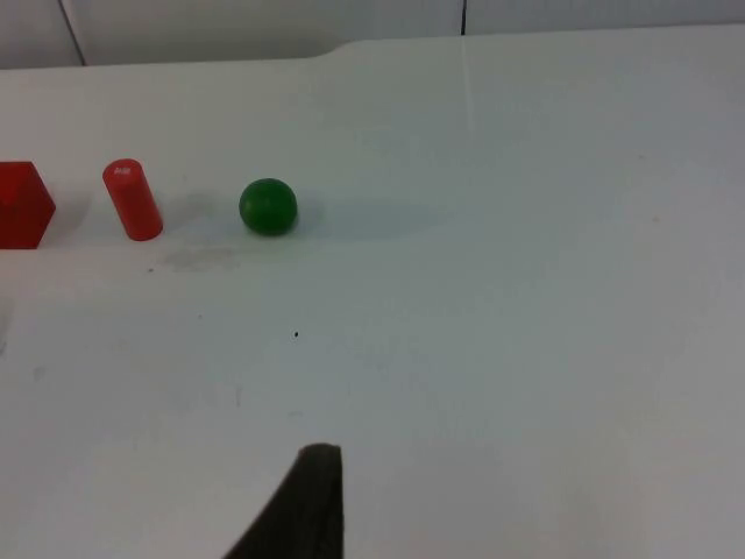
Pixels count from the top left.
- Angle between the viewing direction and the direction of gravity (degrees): 42°
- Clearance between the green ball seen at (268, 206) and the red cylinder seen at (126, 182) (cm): 6 cm
